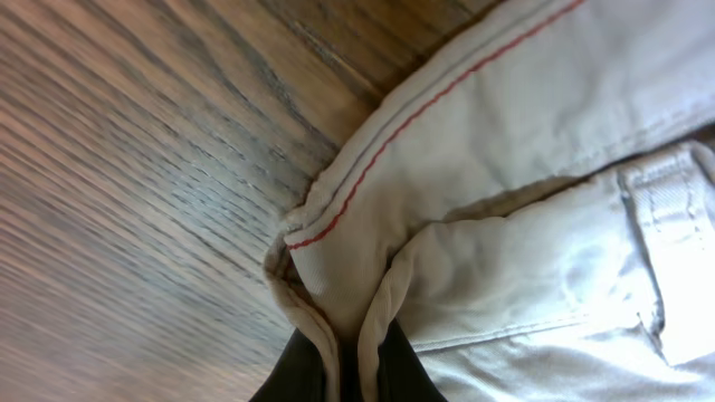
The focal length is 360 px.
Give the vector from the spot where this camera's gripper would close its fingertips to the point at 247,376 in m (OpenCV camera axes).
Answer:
(-0.036, 0.024, 0.024)

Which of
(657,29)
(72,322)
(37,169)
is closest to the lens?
(657,29)

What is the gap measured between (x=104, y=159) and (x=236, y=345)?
65 millimetres

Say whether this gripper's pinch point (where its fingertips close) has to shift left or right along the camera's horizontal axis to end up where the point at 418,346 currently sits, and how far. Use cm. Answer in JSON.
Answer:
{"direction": "right", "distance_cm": 1.8}

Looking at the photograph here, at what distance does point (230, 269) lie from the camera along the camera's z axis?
9.9cm

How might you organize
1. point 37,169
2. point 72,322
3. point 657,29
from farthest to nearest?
1. point 72,322
2. point 37,169
3. point 657,29

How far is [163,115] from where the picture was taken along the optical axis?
80mm

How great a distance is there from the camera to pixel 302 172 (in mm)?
85

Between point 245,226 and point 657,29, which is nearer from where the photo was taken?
point 657,29

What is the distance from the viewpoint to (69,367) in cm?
12.2

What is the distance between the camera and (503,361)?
0.106m

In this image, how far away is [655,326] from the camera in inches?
3.82

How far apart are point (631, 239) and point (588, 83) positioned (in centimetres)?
4.0

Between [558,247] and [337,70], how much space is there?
0.213 ft

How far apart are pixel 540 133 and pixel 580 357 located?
7.1 centimetres

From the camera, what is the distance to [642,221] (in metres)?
0.082

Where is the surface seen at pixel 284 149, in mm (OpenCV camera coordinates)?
(-17, -12, 83)

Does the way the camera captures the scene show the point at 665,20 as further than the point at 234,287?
No

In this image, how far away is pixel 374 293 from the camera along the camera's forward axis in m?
0.087

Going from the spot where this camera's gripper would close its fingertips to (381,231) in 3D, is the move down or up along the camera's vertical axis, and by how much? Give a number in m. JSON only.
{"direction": "up", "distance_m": 0.027}

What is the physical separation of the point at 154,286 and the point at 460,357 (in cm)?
9.1

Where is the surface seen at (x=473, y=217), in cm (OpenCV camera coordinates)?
(2.7, 0.4, 8.5)

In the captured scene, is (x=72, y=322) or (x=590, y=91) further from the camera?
(x=72, y=322)

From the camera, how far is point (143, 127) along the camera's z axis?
82mm

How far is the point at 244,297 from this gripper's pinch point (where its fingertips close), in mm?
34

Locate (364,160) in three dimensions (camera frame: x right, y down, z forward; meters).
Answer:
(0.001, -0.009, 0.078)

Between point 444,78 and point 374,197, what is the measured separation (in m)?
0.029
